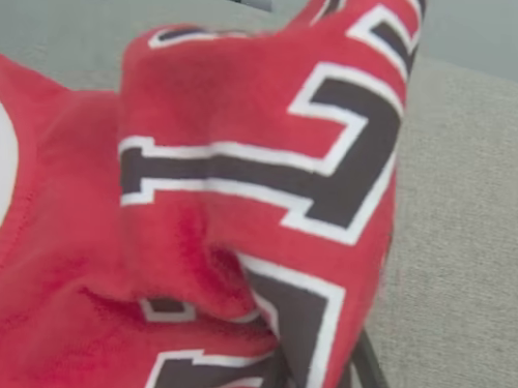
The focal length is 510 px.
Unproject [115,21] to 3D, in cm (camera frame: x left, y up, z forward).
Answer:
(8.1, 9.6, 32.3)

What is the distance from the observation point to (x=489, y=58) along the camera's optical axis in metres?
0.66

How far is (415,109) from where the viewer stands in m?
0.31

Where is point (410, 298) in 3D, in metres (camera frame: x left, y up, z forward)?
(-0.062, -0.042, 0.202)

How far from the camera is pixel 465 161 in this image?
279 millimetres

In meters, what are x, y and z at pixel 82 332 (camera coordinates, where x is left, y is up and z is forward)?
(0.050, -0.039, 0.145)

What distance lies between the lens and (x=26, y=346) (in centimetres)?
14.7

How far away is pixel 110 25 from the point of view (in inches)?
12.50

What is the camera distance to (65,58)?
285mm

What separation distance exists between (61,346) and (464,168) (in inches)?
8.54

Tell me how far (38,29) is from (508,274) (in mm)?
272

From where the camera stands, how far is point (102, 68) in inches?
11.13

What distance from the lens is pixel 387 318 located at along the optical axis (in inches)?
7.62

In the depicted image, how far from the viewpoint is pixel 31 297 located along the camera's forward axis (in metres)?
0.15
